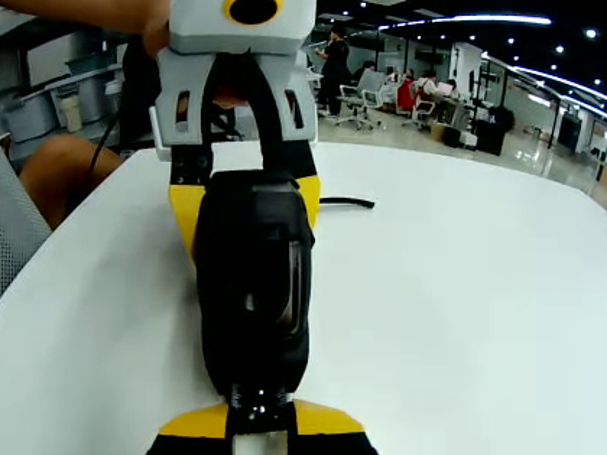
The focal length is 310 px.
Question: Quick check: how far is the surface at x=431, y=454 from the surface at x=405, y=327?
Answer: 3 inches

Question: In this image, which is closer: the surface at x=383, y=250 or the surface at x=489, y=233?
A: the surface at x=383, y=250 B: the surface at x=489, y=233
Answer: A

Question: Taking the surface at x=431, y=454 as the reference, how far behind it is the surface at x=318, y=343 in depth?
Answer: 2 inches

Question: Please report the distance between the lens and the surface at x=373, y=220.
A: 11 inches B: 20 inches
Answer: A

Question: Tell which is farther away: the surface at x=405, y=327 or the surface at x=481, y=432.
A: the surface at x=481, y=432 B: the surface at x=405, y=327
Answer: B

